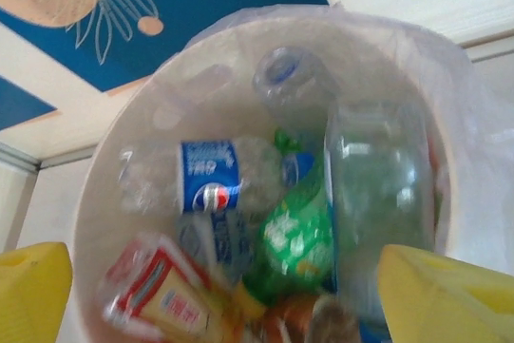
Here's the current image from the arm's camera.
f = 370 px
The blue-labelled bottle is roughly 5.3 centimetres across.
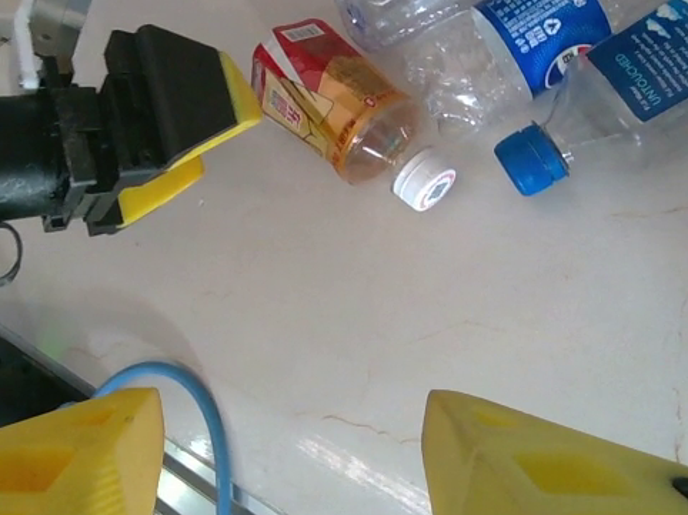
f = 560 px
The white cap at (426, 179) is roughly 3.0 centimetres across.
